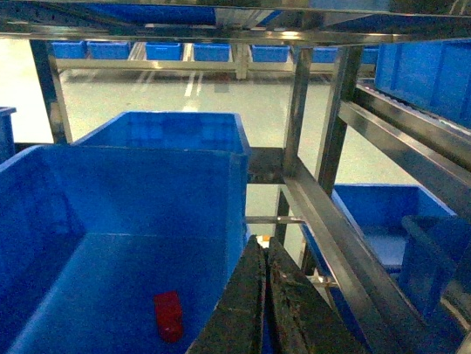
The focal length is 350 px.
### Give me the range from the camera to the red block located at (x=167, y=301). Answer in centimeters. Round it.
43 cm

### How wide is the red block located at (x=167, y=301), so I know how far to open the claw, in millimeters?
31 mm

